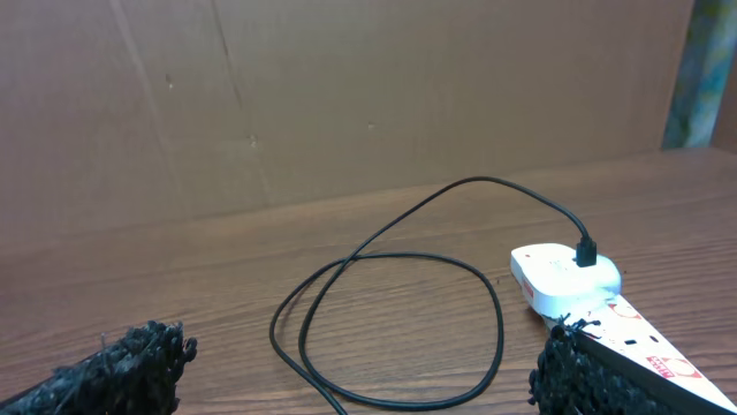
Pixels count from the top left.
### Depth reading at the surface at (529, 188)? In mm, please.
565 mm

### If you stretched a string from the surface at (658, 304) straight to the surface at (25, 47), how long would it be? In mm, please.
844 mm

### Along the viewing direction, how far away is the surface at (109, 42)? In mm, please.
540 mm

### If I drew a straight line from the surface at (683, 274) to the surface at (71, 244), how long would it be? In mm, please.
857 mm

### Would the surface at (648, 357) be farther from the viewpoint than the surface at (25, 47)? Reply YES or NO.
NO

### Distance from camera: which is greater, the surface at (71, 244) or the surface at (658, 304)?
the surface at (71, 244)

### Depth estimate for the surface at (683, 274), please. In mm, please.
350 mm

